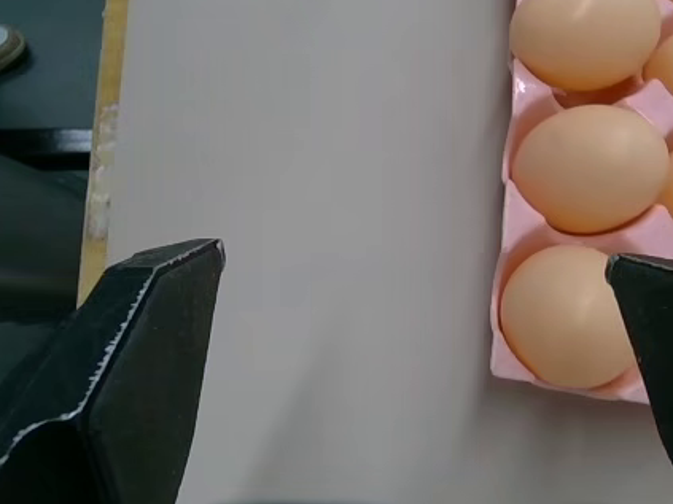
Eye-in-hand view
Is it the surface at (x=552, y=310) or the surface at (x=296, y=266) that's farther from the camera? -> surface at (x=296, y=266)
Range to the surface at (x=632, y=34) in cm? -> 19.3
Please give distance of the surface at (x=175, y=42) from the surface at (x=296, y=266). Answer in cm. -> 10.2
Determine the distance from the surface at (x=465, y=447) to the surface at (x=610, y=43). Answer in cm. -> 13.3
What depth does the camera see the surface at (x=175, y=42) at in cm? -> 23.7
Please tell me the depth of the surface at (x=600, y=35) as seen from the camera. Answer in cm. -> 19.0
